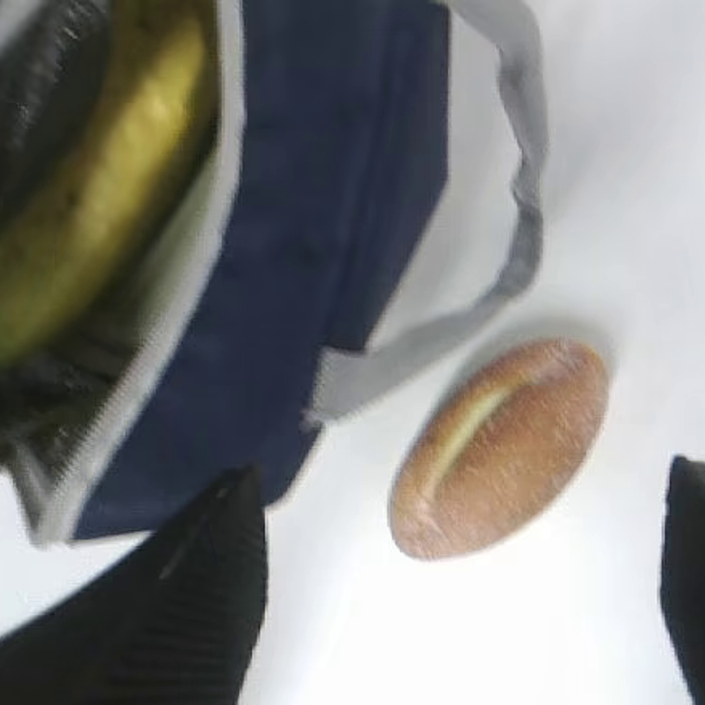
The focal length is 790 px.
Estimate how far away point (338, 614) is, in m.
0.369
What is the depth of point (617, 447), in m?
0.370
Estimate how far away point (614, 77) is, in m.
0.374
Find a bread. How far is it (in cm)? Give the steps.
Location: (505, 434)
Endpoints: (407, 553), (592, 347)
Span in pixels = √((592 - 407)² + (553 - 347)²) = 277 px
Physical span ≈ 11.7 cm
Distance = focal length × physical span / span in pixels = 790 × 11.7 / 277 = 33.4 cm
